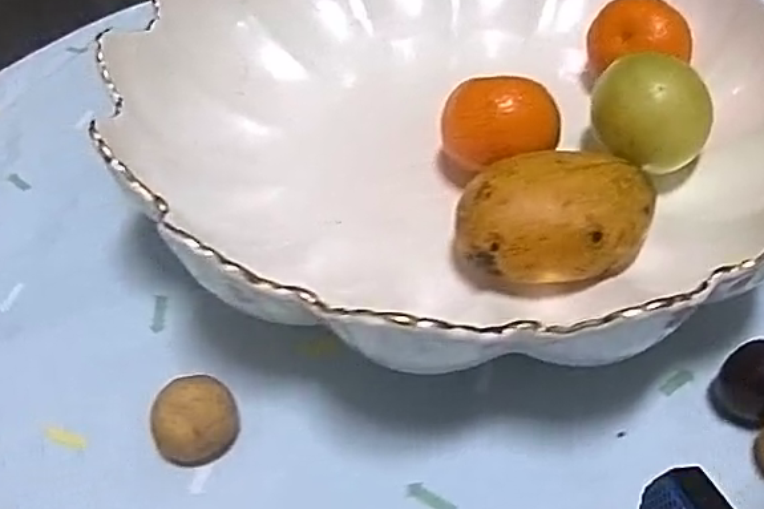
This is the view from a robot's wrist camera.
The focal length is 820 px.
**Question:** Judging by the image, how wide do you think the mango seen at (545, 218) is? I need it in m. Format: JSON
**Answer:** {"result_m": 0.045}

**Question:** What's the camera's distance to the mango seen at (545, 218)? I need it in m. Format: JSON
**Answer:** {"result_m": 0.253}

